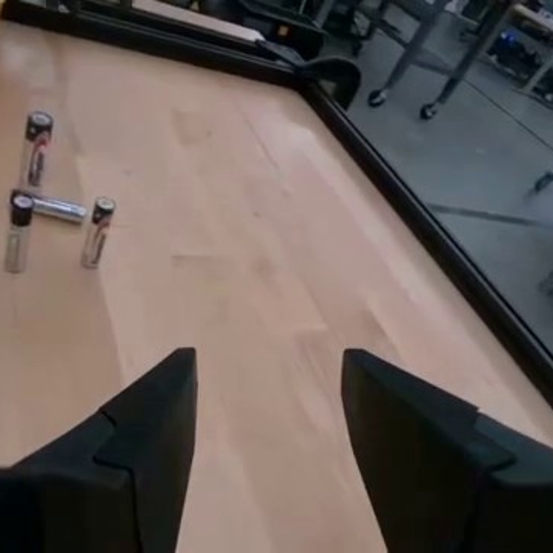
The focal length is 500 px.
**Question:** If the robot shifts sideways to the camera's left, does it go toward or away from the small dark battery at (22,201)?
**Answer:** toward

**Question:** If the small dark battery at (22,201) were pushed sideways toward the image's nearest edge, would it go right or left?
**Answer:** left

